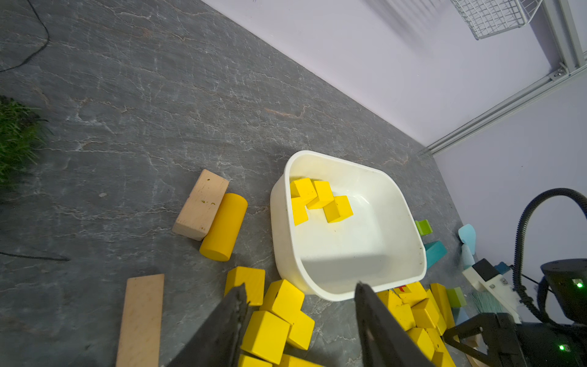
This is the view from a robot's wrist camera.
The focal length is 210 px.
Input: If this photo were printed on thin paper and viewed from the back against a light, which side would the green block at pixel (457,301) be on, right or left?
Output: left
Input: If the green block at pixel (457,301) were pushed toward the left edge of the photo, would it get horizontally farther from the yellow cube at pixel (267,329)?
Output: no
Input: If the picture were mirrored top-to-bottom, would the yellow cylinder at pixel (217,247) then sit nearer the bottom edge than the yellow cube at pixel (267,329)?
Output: yes
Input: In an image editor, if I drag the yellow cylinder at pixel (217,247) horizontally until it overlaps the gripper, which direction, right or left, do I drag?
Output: right
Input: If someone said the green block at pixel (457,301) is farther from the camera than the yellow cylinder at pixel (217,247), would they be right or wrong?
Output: right
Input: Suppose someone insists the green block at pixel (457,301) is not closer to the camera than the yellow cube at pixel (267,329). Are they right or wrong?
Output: right
